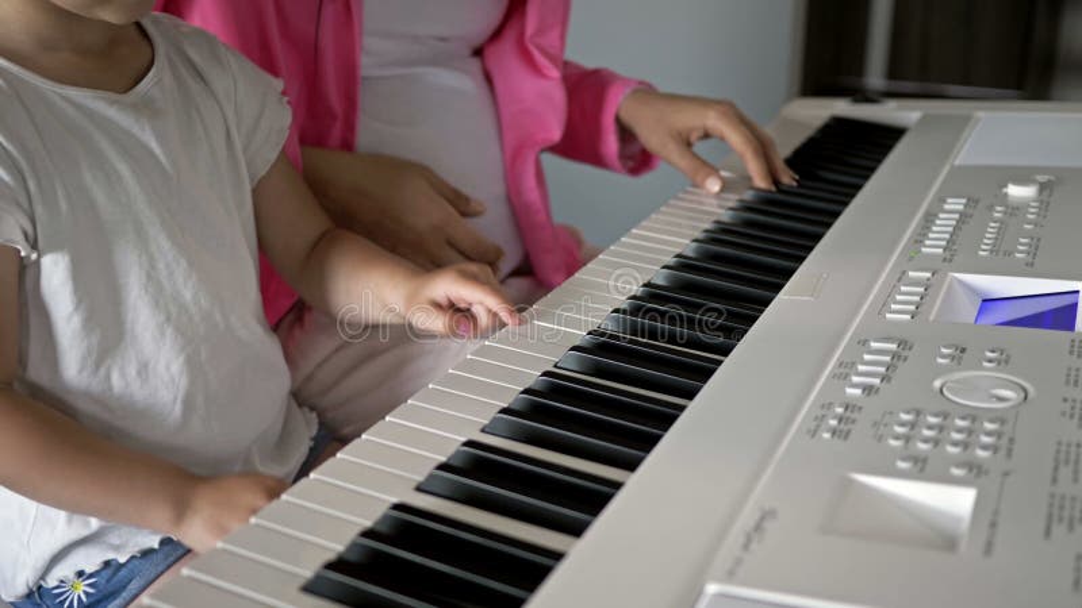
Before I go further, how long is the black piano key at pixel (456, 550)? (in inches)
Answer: I'd guess 3.5 in.
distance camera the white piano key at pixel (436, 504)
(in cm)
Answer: That's 91.6 cm.
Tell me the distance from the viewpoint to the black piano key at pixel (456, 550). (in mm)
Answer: Roughly 885 mm from the viewpoint.
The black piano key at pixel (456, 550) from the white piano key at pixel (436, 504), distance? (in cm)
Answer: About 3.8 cm, straight-line.
